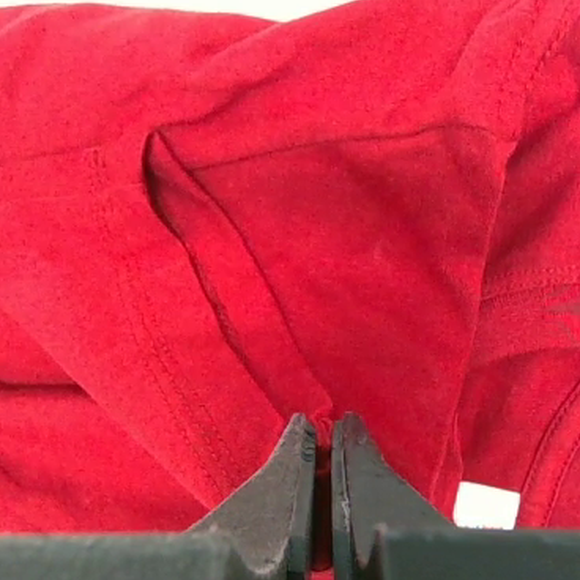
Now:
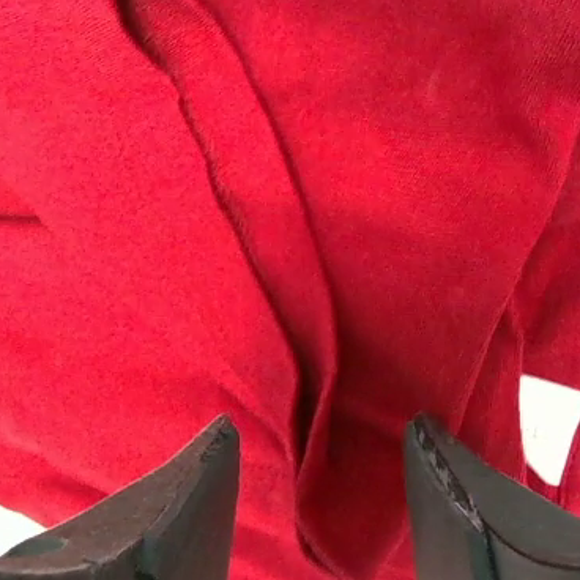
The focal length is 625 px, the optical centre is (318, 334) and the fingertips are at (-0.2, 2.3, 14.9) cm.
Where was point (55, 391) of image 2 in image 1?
[84, 527]
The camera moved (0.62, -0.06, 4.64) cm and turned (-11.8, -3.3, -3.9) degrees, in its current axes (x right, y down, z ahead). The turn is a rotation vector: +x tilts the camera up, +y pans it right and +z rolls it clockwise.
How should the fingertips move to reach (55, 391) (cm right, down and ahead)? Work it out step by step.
Same point in image 1: (84, 527)
Lens distortion: small
Without the rotation = (84, 527) rotated by (11.8, 3.3, 3.9) degrees = (125, 376)
Shift in x = 125 - 55 = 70 px
Pixels from centre = 125 - 318 = -193 px
Depth = (focal length * move right - pixels from centre * move ahead) / shift = (625 * 0.62 - (-193) * 4.64) / 70 = (387.5 - (-895.52)) / 70 = 1283.02 / 70 = 18.3 cm
Right of the camera = (x - centre x) * depth / focal length = (55 - 318) * 18.3 / 625 = -7.7 cm
Down from the camera = (y - centre y) * depth / focal length = (391 - 334) * 18.3 / 625 = 1.7 cm
Offset = (right, down, depth) - fingertips = (-7.7, 1.7, 18.3) - (-0.2, 2.3, 14.9) = (-7.5, -0.6, 3.4) cm
Between the fingers? no
